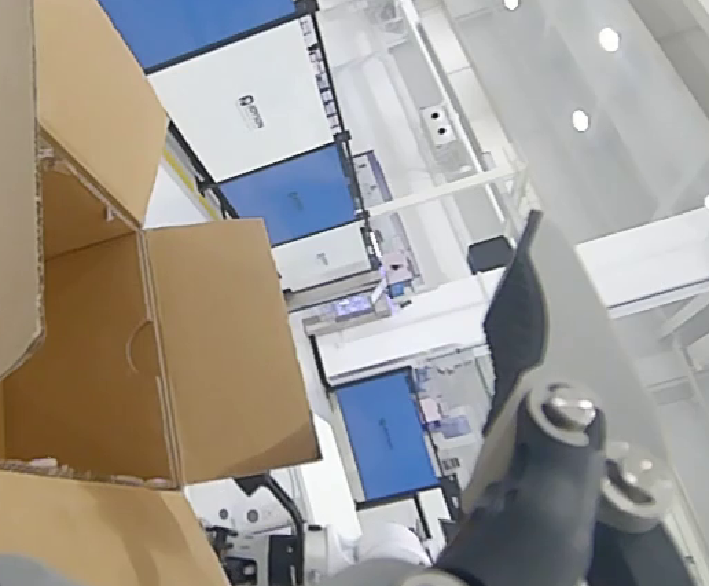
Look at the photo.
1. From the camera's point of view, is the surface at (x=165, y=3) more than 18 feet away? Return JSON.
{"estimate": false}
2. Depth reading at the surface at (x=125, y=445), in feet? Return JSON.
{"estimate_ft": 1.7}
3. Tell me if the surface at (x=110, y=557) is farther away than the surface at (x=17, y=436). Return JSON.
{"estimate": false}
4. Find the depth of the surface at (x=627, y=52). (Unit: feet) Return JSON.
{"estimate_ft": 20.7}
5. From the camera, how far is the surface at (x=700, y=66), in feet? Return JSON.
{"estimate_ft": 19.4}
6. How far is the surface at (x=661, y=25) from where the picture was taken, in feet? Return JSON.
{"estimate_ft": 19.6}
